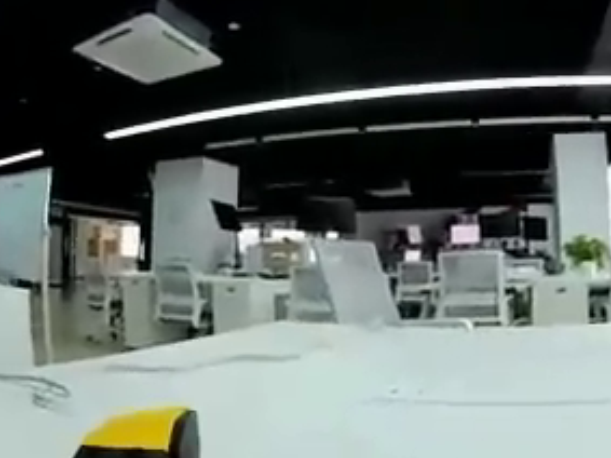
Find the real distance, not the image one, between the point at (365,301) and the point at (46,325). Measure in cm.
171.0 cm
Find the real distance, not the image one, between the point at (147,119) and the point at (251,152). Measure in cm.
151.0 cm
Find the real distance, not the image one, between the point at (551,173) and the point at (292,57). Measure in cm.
358.7 cm
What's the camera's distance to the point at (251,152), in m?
5.955 m
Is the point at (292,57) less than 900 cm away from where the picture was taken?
yes
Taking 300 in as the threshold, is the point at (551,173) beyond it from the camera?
no
